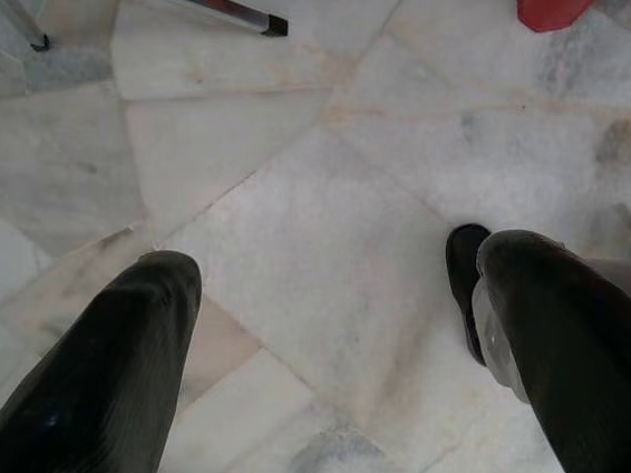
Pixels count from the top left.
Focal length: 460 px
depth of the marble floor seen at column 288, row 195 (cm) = 67
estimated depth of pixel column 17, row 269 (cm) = 79
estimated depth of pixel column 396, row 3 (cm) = 62
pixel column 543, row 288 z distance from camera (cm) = 8
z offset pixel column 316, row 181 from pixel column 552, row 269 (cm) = 58
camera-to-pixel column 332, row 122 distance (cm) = 65
